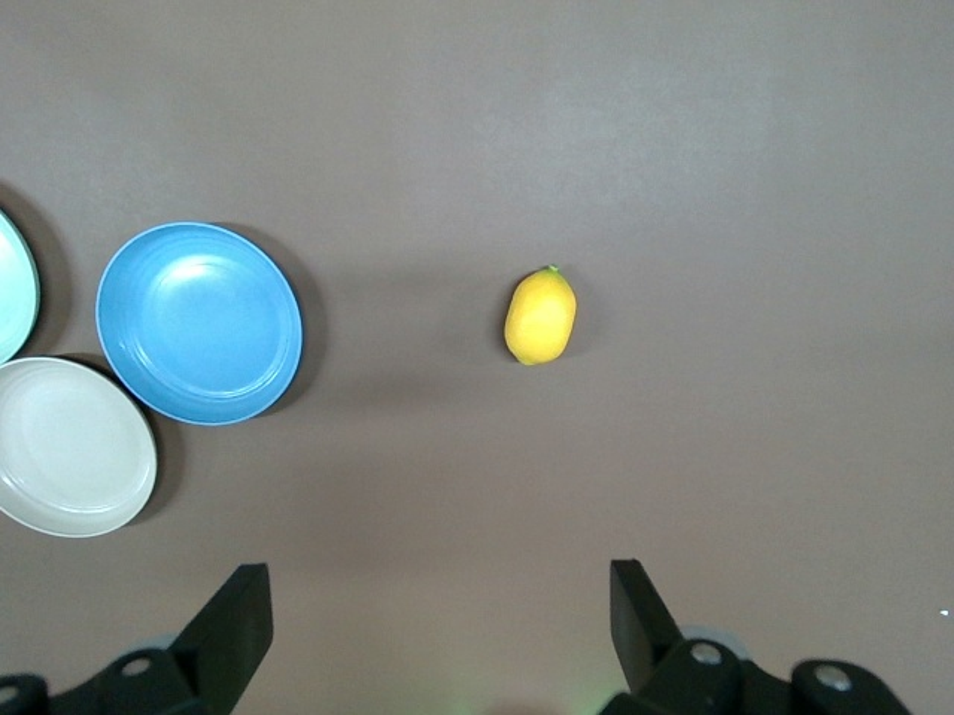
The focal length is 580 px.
According to the wrist camera, the lemon sits relative to the claw's center line at 60 millimeters up.
From where the picture was taken, the lemon is about 494 millimeters away.
Compared with the jaws, the lemon is off to the right.
